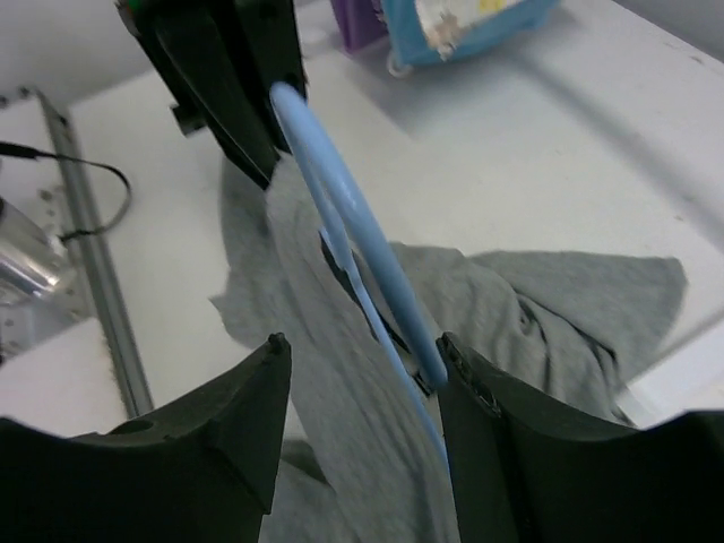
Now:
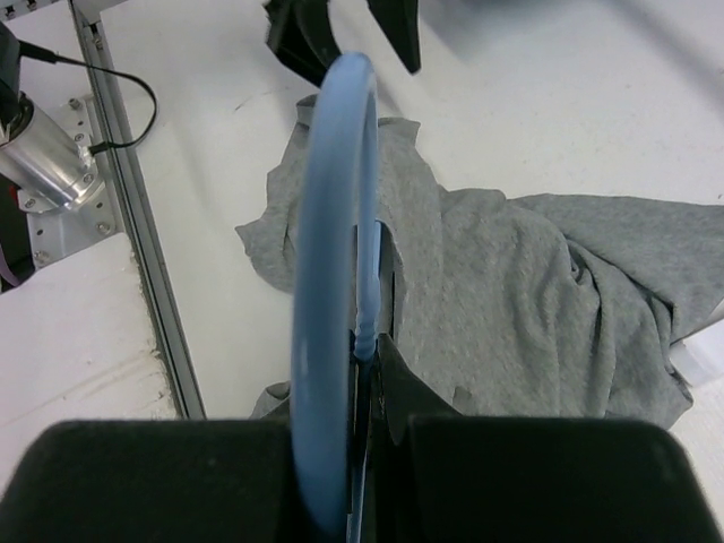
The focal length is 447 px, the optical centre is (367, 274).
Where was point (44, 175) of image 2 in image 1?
[14, 267]
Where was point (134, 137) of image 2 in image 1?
[105, 223]
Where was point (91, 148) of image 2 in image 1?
[61, 237]
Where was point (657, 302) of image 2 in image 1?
[601, 350]
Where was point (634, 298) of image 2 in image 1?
[579, 346]
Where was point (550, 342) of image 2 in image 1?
hidden
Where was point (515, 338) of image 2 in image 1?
hidden
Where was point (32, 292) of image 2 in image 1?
[1, 384]
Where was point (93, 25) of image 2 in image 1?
[63, 118]
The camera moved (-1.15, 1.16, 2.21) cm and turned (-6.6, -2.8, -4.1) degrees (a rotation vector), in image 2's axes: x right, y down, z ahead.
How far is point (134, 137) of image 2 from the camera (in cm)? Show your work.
In image 1: (105, 223)
Lens distortion: small
With the camera's turn undone = (105, 223) rotated by (6.6, 2.8, 4.1) degrees = (134, 154)
Parallax in y = 154 - 137 = 17 px
Pixels from centre = 154 - 274 = -120 px
Depth = (focal length * move down - pixels from centre * move ahead) / parallax = (447 * 1.16 - (-120) * 2.21) / 17 = (518.52 - (-265.2)) / 17 = 783.72 / 17 = 46.1 cm
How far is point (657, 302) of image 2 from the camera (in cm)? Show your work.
In image 1: (601, 350)
Lens distortion: small
With the camera's turn undone = (601, 350) rotated by (6.6, 2.8, 4.1) degrees = (621, 317)
Parallax in x = 621 - 657 = -36 px
Pixels from centre = 621 - 367 = 254 px
Depth = (focal length * move right - pixels from centre * move ahead) / parallax = (447 * (-1.15) - 254 * 2.21) / (-36) = (-514.05 - 561.34) / (-36) = -1075.39 / (-36) = 29.9 cm
